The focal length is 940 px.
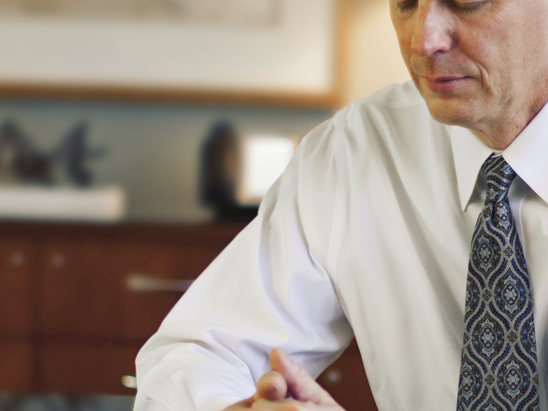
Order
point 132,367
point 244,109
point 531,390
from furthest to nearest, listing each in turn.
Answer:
1. point 244,109
2. point 132,367
3. point 531,390

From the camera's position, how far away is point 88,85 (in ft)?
10.1

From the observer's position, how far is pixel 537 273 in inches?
47.3

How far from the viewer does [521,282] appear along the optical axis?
115 centimetres

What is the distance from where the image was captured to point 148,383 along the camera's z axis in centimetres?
120

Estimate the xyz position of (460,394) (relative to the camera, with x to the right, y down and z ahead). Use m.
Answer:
(0.23, 0.24, 1.17)

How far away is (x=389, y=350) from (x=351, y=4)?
188 cm

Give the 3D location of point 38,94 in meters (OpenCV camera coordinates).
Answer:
(-0.76, -0.36, 3.10)

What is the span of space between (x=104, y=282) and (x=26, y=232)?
10.0 inches

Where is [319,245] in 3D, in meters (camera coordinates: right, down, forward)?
(0.07, 0.06, 1.37)

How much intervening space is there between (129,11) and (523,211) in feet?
6.91

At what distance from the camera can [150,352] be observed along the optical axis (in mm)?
1278

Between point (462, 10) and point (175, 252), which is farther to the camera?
point (175, 252)

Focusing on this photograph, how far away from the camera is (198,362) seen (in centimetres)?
119

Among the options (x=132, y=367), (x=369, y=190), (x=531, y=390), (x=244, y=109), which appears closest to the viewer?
(x=531, y=390)

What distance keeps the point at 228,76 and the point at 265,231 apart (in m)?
1.69

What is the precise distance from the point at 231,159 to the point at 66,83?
64 centimetres

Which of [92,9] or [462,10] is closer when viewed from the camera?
[462,10]

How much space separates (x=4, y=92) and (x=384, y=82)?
1.23 metres

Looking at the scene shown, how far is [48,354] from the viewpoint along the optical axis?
2560 millimetres

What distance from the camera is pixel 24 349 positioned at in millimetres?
2569

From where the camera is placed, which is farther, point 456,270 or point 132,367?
point 132,367

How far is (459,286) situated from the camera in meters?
1.29
